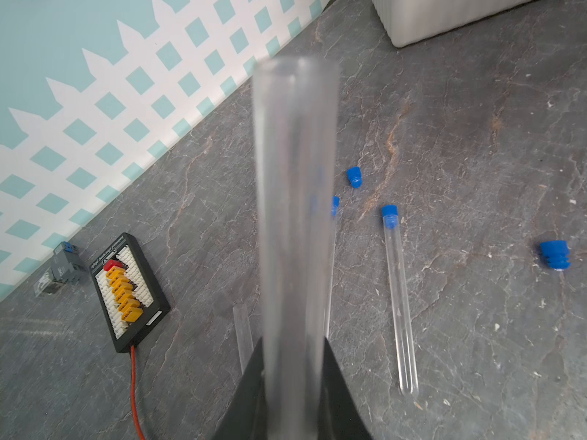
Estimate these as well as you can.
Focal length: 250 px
Q: Given the point at 37,276 and the point at 564,336, return the one farther from the camera.
A: The point at 37,276.
Q: Given the point at 356,114 and the point at 180,347, return the one farther from the camera.
A: The point at 356,114.
Q: Given the point at 576,129 and the point at 143,33, return the one farther from the camera.
A: The point at 143,33.
Q: So how far away from us is the point at 482,327 in this picture? (in m)
A: 0.209 metres.
Q: How much is the distance from the point at 482,327 to the point at 356,114? (in m)
A: 0.270 metres.
